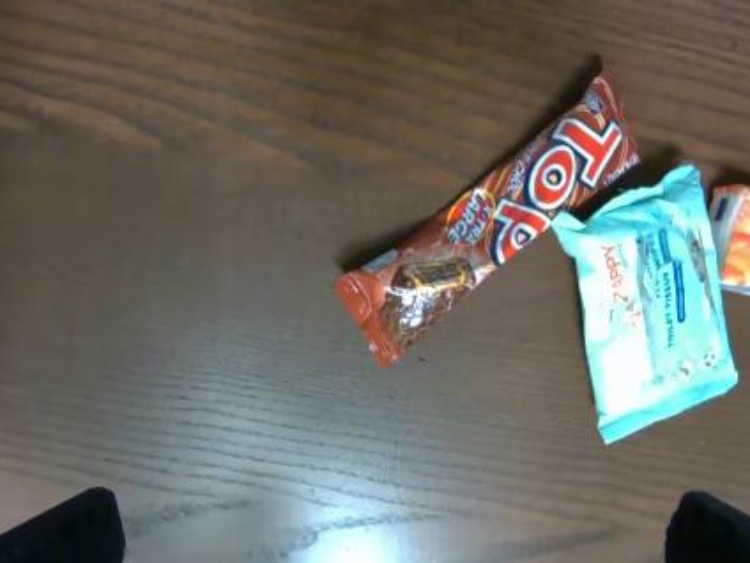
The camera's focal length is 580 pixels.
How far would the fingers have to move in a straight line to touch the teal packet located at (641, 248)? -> ~0.231 metres
